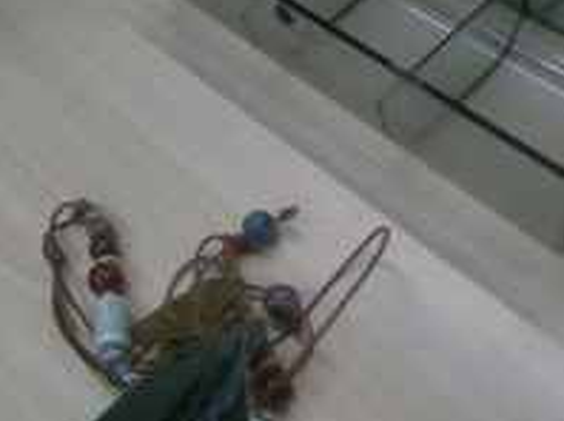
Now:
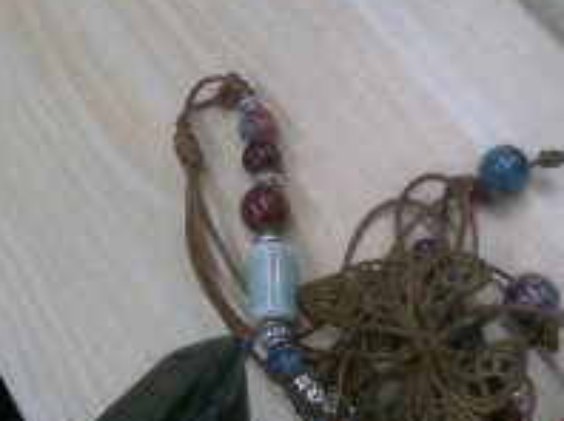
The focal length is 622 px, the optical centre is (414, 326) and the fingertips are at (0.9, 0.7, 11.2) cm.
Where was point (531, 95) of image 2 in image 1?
[280, 181]
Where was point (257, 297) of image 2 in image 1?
[99, 332]
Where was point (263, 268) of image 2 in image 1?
[102, 312]
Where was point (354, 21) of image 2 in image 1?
[165, 156]
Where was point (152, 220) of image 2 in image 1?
[31, 305]
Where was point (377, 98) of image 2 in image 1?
[182, 200]
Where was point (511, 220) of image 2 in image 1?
[272, 259]
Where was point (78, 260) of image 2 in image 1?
out of view
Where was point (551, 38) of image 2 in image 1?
[290, 146]
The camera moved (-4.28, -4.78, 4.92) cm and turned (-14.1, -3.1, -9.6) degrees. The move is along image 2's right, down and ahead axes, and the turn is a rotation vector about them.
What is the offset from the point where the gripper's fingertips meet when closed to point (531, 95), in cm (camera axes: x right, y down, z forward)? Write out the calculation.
Match in image 1: (280, 181)
Lens distortion: small
With the camera's turn undone = (280, 181) rotated by (14.1, 3.1, 9.6) degrees = (345, -11)
Shift in x = 345 - 531 = -186 px
Pixels from centre = 345 - 414 = -69 px
Depth = (focal length * move right - pixels from centre * move ahead) / shift = (622 * (-4.28) - (-69) * 4.92) / (-186) = (-2662.16 - (-339.48)) / (-186) = -2322.68 / (-186) = 12.5 cm
Right of the camera = (x - centre x) * depth / focal length = (531 - 414) * 12.5 / 622 = 2.4 cm
Down from the camera = (y - centre y) * depth / focal length = (95 - 326) * 12.5 / 622 = -4.6 cm
From the fingertips = (right, down, depth) - fingertips = (2.4, -4.6, 12.5) - (0.9, 0.7, 11.2) = (1.5, -5.3, 1.3) cm
Between the fingers? no
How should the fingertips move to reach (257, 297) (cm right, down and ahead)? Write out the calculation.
Match in image 1: (99, 332)
Lens distortion: small
With the camera's turn undone = (99, 332) rotated by (14.1, 3.1, 9.6) degrees = (145, 127)
Shift in y = 127 - 297 = -170 px
Pixels from centre = 127 - 326 = -199 px
Depth = (focal length * move down - pixels from centre * move ahead) / shift = (622 * (-4.78) - (-199) * 4.92) / (-170) = (-2973.16 - (-979.08)) / (-170) = -1994.08 / (-170) = 11.7 cm
Right of the camera = (x - centre x) * depth / focal length = (257 - 414) * 11.7 / 622 = -3.0 cm
Down from the camera = (y - centre y) * depth / focal length = (297 - 326) * 11.7 / 622 = -0.5 cm
From the fingertips = (right, down, depth) - fingertips = (-3.0, -0.5, 11.7) - (0.9, 0.7, 11.2) = (-3.9, -1.2, 0.5) cm
Between the fingers? maybe
